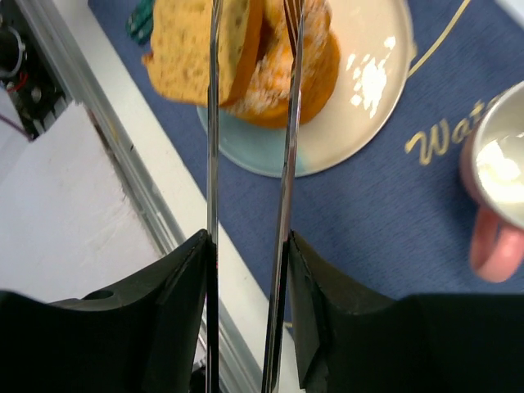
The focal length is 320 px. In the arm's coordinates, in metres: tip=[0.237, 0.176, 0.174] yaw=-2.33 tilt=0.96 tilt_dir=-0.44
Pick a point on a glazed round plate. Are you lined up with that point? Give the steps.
Glazed round plate: at (373, 29)
Going straight down, the gripper lands at: (324, 220)
Error right in the image: about 0.043 m
Error up in the image: about 0.164 m
Image right, in the arm's axes = (cos(yaw), sin(yaw)) = (cos(-2.33), sin(-2.33)) = (-0.688, -0.725)
Image up, in the arm's axes = (-sin(yaw), cos(yaw)) = (0.725, -0.688)
Move = error right * image right + error up * image up = 0.043 * (-0.688, -0.725) + 0.164 * (0.725, -0.688) = (0.089, -0.144) m
New position = tip + move = (0.237, 0.176) + (0.089, -0.144) = (0.326, 0.032) m
Length of the move = sqrt(0.089^2 + (-0.144)^2) = 0.169 m
Lined up (within 0.02 m)? 0.169 >= 0.02, so no
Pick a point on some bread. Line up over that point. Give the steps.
Bread: at (177, 61)
Going straight down, the gripper lands at: (324, 220)
Error right in the image: about -0.075 m
Error up in the image: about 0.111 m
Image right, in the arm's axes = (cos(yaw), sin(yaw)) = (cos(-2.33), sin(-2.33)) = (-0.688, -0.725)
Image up, in the arm's axes = (-sin(yaw), cos(yaw)) = (0.725, -0.688)
Move = error right * image right + error up * image up = -0.075 * (-0.688, -0.725) + 0.111 * (0.725, -0.688) = (0.132, -0.022) m
New position = tip + move = (0.237, 0.176) + (0.132, -0.022) = (0.369, 0.154) m
Length of the move = sqrt(0.132^2 + (-0.022)^2) = 0.134 m
Lined up before moving (within 0.02 m)? 0.134 >= 0.02, so no
